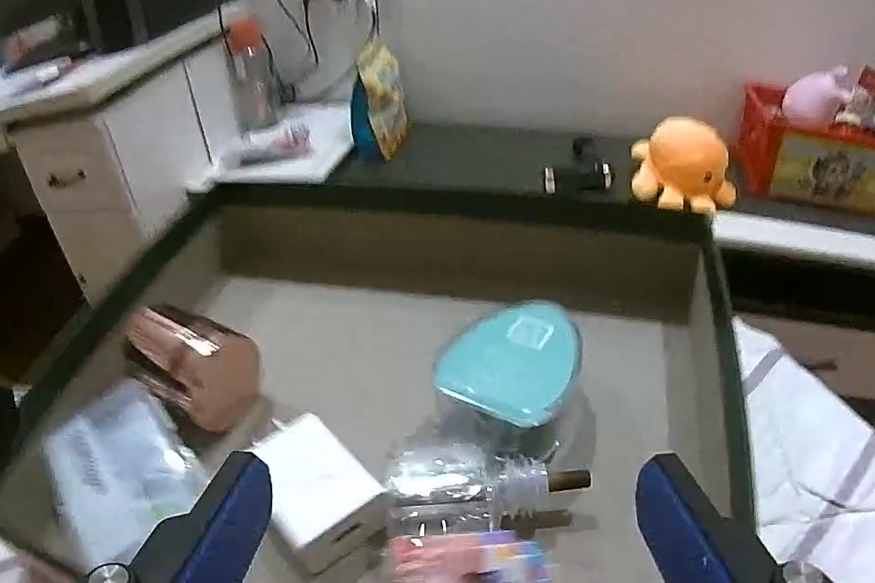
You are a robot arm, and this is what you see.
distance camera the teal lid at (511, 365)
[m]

Roughly 0.22 m from the viewpoint.

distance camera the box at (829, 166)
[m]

Roughly 0.86 m from the viewpoint.

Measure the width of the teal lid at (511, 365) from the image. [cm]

Around 5 cm, I'd say.

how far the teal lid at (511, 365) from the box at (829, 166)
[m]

My estimate is 0.96 m.

